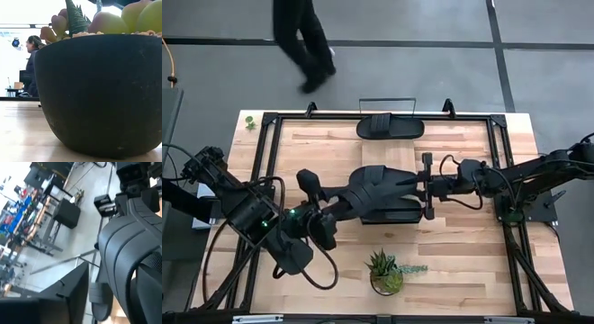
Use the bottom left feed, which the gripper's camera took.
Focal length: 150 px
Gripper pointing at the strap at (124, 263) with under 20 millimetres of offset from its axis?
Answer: Yes
